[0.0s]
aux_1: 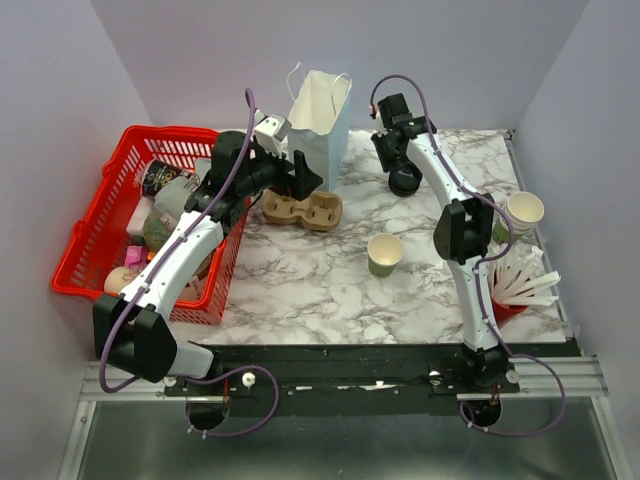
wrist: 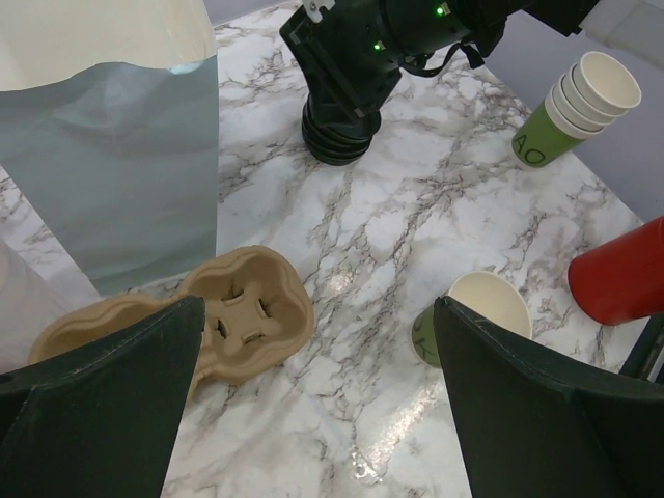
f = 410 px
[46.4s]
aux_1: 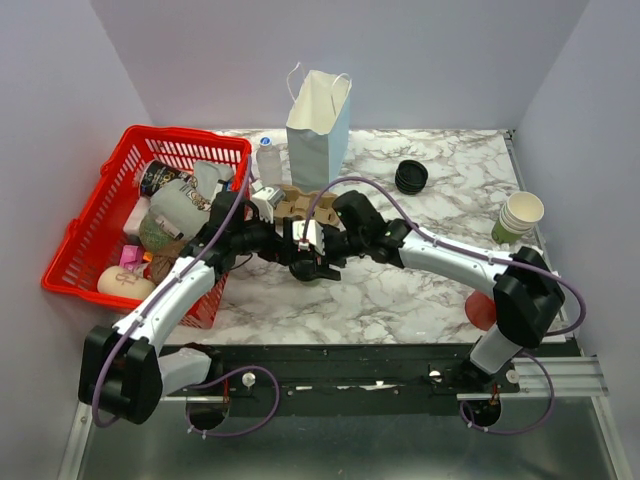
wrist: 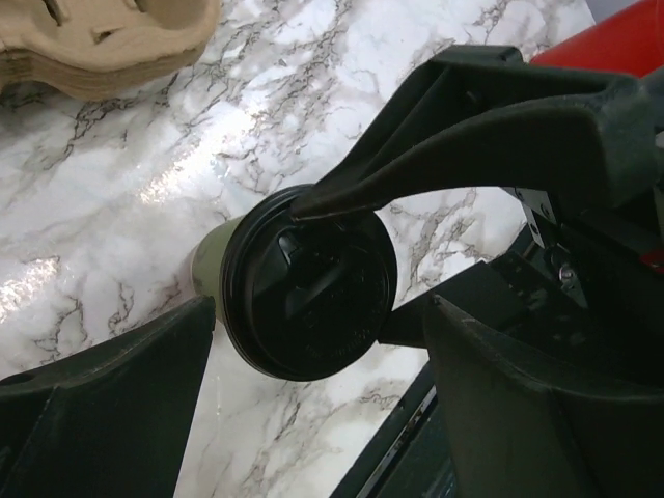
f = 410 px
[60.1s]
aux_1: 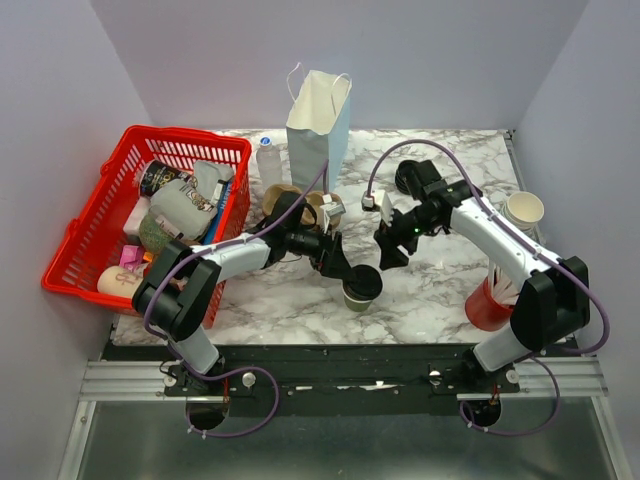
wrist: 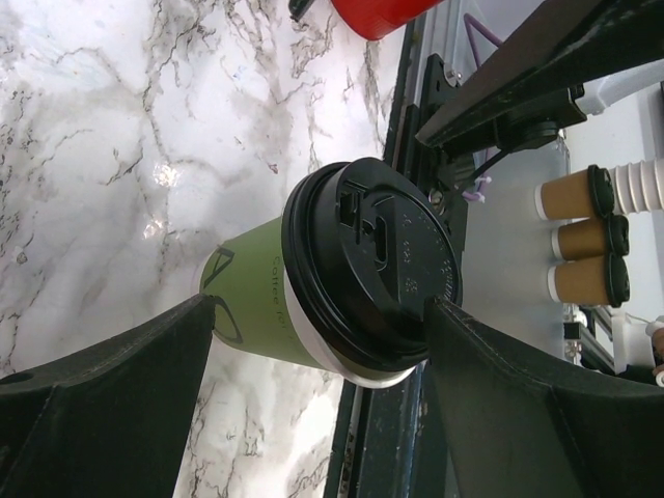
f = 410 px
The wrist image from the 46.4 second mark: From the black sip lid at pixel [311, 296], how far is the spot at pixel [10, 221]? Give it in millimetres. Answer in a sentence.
The distance of the black sip lid at pixel [311, 296] from the spot at pixel [10, 221] is about 179 millimeters.

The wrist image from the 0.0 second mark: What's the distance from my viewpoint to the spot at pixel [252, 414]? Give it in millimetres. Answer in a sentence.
The spot at pixel [252, 414] is at a depth of 382 millimeters.

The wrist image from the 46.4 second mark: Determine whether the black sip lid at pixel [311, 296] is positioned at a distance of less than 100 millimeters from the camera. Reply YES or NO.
NO.

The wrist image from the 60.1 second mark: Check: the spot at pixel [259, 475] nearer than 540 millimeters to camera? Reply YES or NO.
YES.

